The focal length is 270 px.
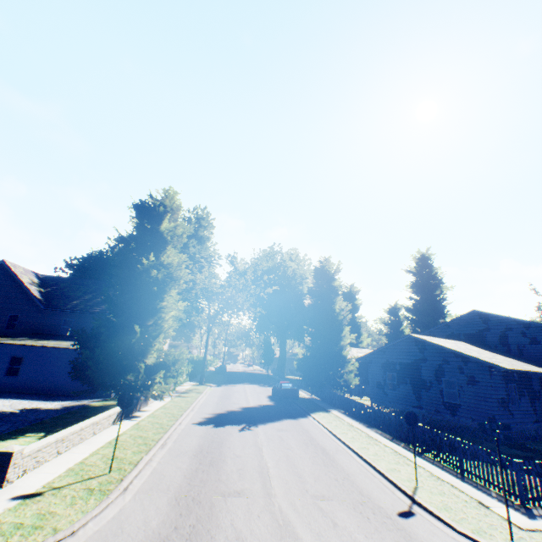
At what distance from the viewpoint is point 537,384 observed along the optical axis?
19828 mm

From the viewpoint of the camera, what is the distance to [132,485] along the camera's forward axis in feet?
26.5

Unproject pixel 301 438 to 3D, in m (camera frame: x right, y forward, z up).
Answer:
(1.59, 14.34, -8.85)

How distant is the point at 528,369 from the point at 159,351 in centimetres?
2508

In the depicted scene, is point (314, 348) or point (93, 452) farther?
point (314, 348)

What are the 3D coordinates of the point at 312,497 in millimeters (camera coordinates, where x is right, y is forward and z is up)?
(1268, 8195, -6851)

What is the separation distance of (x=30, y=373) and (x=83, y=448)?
15618mm

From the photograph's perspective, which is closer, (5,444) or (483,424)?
(483,424)

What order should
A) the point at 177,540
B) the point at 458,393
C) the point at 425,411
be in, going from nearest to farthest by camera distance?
the point at 177,540 < the point at 458,393 < the point at 425,411

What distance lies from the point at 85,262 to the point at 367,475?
154 feet

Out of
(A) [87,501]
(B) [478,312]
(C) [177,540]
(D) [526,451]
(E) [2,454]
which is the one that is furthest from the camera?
(B) [478,312]

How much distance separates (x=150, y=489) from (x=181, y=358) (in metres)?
10.9

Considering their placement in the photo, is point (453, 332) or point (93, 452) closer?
point (93, 452)

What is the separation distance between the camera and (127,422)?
14.4 meters

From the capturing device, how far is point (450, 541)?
657cm

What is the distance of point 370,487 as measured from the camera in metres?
9.23

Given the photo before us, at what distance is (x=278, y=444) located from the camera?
13.0m

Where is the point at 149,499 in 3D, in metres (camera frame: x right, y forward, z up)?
(-3.33, 7.42, -6.25)

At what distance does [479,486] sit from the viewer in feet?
32.0

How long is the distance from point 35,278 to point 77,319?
347 inches

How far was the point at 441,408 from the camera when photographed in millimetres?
19531

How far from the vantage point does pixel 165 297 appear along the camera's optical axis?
19141 mm

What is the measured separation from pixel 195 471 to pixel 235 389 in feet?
80.4
